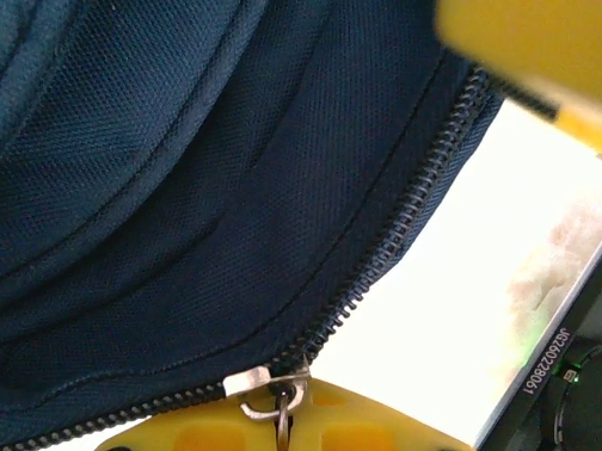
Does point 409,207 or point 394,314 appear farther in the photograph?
point 394,314

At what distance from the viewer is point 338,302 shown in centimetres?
7.9

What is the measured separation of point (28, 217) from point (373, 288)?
0.134 m

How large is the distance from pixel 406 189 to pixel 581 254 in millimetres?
237

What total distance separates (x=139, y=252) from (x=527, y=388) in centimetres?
23.7

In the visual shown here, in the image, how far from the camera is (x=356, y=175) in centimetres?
9.0

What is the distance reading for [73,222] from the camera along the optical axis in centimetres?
9.0

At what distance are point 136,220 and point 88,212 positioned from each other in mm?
14

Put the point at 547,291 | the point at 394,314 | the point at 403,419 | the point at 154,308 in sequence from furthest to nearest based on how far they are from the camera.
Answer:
1. the point at 547,291
2. the point at 394,314
3. the point at 154,308
4. the point at 403,419

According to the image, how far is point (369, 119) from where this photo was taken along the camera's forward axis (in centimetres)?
9.4

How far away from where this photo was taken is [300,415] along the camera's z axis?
0.240ft

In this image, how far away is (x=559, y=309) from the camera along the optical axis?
269mm

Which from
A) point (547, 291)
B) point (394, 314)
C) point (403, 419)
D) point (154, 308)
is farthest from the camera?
point (547, 291)

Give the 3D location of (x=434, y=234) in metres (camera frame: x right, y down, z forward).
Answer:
(0.057, 0.004, 0.205)

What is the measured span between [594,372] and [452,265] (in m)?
0.112

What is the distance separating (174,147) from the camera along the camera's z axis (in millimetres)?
92

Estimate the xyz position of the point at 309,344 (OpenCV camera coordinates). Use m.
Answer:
(0.001, 0.020, 0.078)

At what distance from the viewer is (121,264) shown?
102 mm

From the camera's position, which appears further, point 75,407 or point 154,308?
point 154,308

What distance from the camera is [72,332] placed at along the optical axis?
0.323 ft

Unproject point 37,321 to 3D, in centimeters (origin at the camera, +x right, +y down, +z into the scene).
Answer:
(-5.5, 2.0, 9.5)

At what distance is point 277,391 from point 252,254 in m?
0.028
